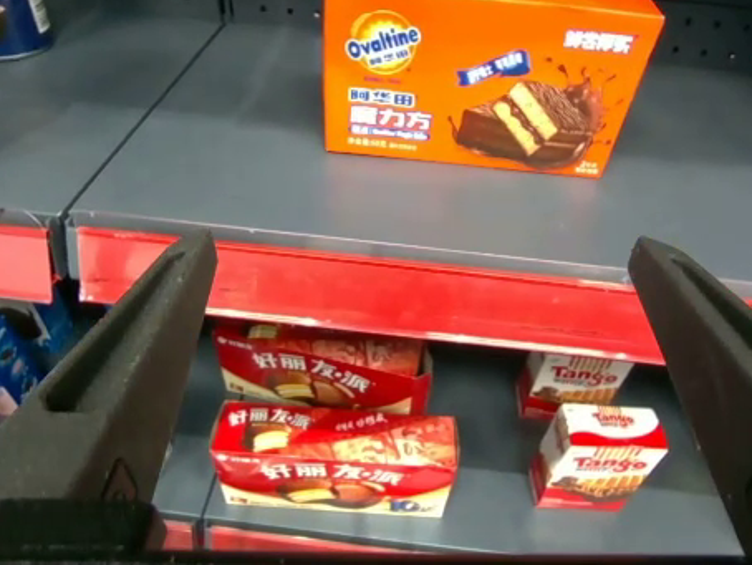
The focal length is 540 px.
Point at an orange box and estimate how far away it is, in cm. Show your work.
Position in the image: (491, 68)
Edges: (325, 53), (636, 86)
Size in the image = sqrt((636 - 325)^2 + (86 - 53)^2) = 313 px
True size ≈ 17.5 cm
Distance = focal length * true size / size in the image = 540 * 17.5 / 313 = 30.2 cm
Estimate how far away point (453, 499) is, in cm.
59.2
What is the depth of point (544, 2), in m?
0.281
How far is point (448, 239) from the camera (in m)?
0.293
